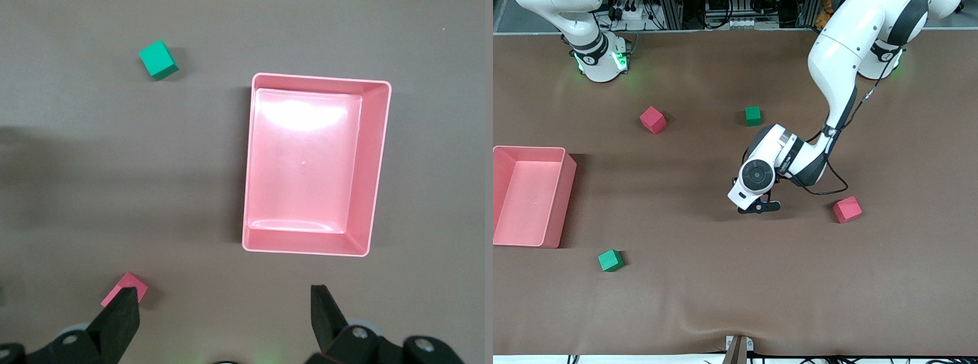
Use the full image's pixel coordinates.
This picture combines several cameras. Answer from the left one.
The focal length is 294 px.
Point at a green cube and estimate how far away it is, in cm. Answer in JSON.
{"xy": [158, 58], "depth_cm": 54.1}
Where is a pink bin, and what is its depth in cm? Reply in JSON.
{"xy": [376, 166], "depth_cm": 54.1}
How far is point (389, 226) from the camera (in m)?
0.651
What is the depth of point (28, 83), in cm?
59.8
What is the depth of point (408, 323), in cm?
69.3
